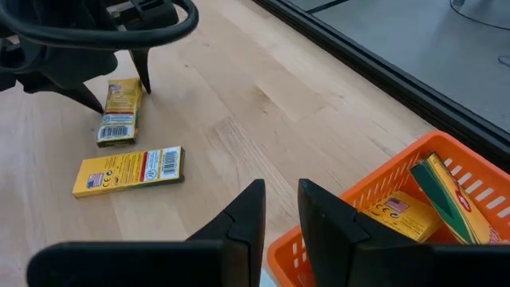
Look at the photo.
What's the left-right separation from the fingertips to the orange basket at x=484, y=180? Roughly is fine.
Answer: Right: 14 cm
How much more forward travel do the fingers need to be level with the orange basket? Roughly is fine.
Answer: 5 cm
